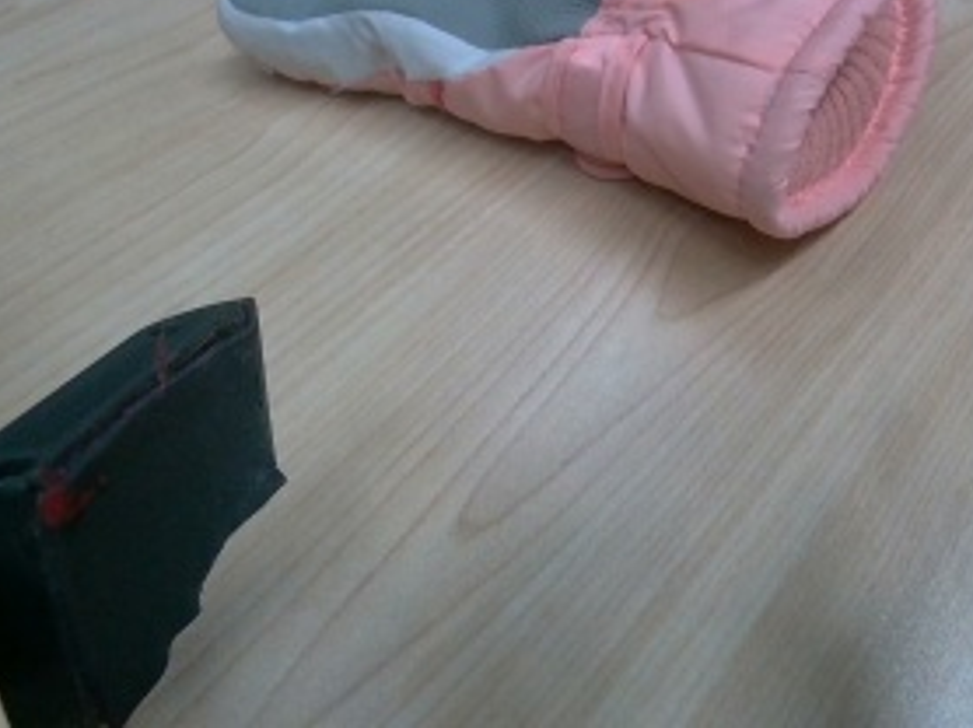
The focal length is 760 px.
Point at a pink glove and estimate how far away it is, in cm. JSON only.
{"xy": [579, 15], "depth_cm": 18.2}
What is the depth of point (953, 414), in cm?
13.8
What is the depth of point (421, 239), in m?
0.180
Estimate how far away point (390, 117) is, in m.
0.216
